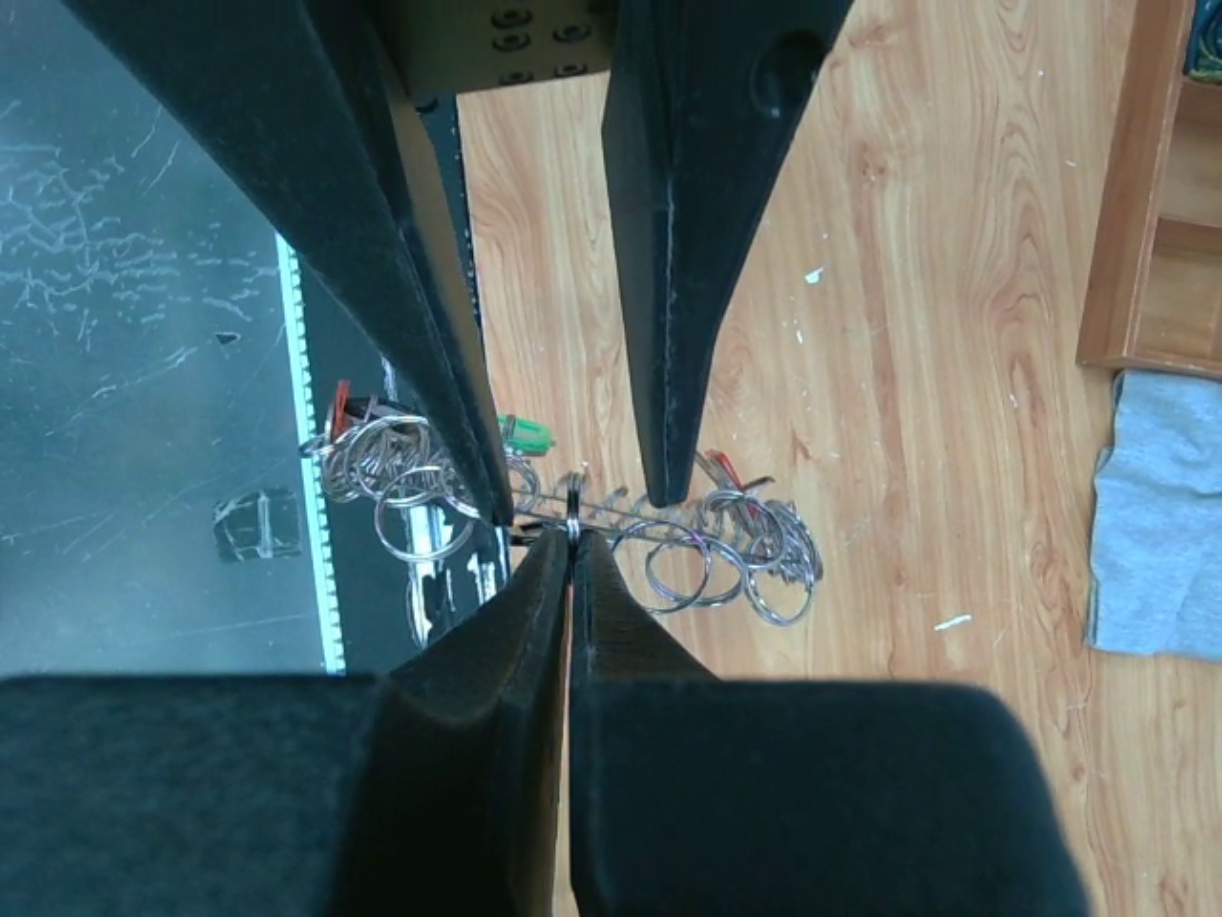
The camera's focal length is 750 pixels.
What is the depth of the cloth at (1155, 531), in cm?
49.2
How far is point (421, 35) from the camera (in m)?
0.10
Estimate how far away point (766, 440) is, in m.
0.50
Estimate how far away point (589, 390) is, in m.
0.50
